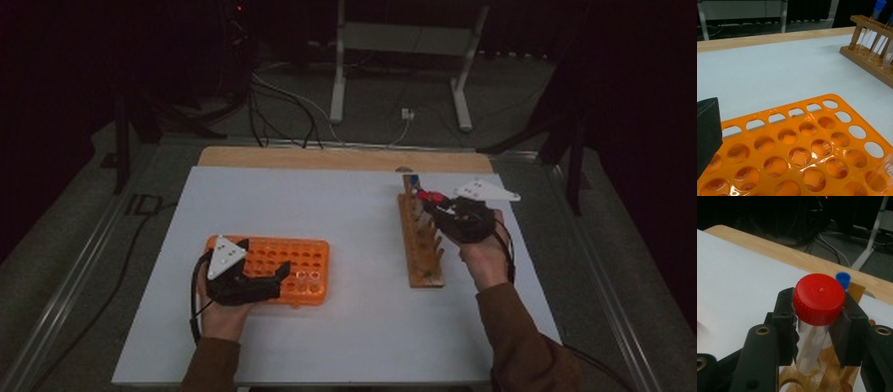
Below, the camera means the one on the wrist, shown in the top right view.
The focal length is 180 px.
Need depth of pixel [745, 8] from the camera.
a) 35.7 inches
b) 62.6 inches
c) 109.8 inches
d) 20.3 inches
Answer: b
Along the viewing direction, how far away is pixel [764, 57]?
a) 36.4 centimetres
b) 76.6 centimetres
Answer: a
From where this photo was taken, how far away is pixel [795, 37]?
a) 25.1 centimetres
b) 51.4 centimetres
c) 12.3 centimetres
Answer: b
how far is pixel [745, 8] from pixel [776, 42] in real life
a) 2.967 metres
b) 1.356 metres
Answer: b
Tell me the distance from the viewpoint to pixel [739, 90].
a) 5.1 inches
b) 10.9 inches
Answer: b
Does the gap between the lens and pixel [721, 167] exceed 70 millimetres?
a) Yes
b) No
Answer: a
